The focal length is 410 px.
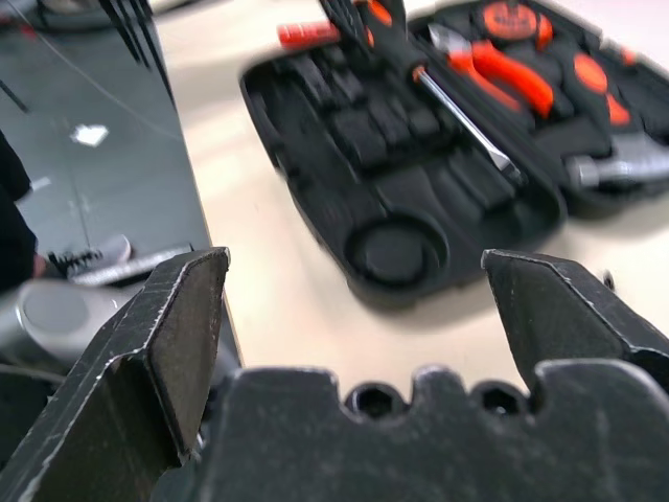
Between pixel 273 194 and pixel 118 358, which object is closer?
pixel 118 358

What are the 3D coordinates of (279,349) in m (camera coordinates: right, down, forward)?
(-0.028, 0.056, 0.227)

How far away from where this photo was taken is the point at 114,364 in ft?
0.185

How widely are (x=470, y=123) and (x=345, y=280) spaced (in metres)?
0.145

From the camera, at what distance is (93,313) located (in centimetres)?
39.4

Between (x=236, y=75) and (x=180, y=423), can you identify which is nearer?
(x=180, y=423)

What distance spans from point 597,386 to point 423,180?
21.9cm

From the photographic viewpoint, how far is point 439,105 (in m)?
0.306

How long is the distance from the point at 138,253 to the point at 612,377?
4.093 feet

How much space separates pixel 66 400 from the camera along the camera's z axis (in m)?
0.053

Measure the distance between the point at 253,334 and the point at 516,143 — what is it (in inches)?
8.16

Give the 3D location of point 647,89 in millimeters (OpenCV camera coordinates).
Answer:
(230, -115, 297)

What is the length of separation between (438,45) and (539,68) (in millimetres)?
83

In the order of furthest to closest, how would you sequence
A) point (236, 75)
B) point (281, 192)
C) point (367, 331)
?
point (236, 75)
point (281, 192)
point (367, 331)

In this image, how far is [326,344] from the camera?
0.747 feet

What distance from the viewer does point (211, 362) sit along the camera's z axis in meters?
0.084

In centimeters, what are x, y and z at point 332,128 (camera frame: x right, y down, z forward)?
(0.2, -8.8, 30.5)

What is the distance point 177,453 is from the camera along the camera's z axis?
0.065 metres

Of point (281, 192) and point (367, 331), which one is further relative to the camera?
point (281, 192)

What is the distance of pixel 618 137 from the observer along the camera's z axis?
0.896ft

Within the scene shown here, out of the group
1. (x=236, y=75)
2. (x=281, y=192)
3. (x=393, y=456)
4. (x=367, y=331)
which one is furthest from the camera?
(x=236, y=75)

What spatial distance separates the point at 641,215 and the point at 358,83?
0.720ft

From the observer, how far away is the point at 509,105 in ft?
0.968
